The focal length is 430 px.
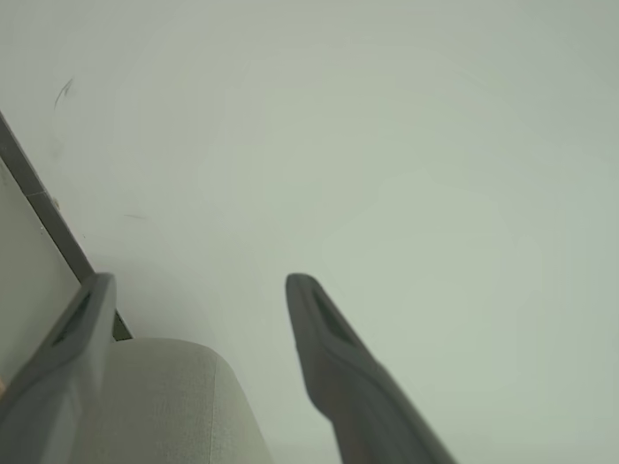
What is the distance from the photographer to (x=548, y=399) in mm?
1278

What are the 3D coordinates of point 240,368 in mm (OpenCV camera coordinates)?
(-182, 367, 1124)

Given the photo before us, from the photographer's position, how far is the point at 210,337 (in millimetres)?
1042

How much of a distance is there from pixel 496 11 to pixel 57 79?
69.6 cm

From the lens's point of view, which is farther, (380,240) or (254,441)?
(380,240)

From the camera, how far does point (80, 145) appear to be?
0.733m

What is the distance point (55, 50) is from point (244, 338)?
75.2 cm

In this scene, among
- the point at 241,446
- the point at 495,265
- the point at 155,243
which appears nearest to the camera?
the point at 241,446

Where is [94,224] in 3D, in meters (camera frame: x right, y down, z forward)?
(-0.443, -0.017, 0.827)

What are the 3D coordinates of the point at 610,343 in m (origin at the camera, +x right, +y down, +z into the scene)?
(0.703, 0.267, 1.157)

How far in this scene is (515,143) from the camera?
0.835 m

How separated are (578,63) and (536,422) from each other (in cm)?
101.5

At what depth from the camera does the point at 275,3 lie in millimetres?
671

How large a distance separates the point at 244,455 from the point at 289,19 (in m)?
0.690

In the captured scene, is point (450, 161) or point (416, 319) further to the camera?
point (416, 319)

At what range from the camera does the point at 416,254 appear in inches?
37.59

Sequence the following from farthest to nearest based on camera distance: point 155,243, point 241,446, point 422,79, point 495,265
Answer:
point 495,265, point 155,243, point 422,79, point 241,446

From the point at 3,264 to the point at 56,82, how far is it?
1.099ft

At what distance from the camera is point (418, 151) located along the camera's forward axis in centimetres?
82.8

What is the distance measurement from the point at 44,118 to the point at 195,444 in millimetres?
610

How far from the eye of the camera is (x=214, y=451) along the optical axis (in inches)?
23.29

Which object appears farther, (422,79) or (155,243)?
(155,243)

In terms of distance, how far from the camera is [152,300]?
37.86 inches
